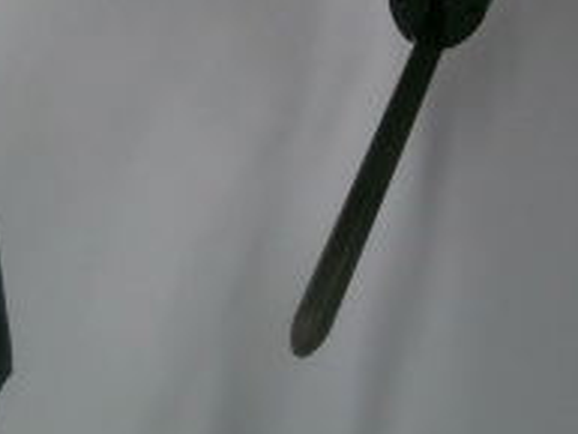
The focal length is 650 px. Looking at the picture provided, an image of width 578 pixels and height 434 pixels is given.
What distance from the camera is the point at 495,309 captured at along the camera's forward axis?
0.197 m

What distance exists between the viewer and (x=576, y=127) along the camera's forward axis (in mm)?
229

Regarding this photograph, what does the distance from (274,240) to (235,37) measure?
0.088 metres

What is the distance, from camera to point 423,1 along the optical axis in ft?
0.542

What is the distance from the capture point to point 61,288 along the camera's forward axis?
19.8 cm

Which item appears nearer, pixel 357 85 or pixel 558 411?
pixel 558 411

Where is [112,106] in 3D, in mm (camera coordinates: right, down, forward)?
(-64, -40, 231)

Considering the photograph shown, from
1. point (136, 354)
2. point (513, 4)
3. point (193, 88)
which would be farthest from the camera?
point (513, 4)

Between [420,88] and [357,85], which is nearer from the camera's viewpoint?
[420,88]

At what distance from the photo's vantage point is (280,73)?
0.239m

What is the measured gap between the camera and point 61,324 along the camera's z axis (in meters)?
0.193

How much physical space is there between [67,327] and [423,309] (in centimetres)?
10.7

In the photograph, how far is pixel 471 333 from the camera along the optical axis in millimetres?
194

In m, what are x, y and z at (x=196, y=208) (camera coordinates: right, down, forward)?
(-0.031, -0.003, 0.212)

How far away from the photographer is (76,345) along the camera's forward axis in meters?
0.190

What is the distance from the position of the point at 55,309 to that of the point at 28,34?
116 millimetres

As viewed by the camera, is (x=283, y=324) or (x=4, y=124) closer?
(x=283, y=324)

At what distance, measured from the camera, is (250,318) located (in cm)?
19.5

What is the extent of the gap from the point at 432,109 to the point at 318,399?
0.360ft

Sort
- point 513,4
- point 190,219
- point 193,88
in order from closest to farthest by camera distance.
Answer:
point 190,219 < point 193,88 < point 513,4

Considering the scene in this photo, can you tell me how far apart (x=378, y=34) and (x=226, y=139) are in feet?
0.244

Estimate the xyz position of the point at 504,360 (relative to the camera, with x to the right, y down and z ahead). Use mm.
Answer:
(62, 41, 190)

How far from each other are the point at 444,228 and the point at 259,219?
0.059m
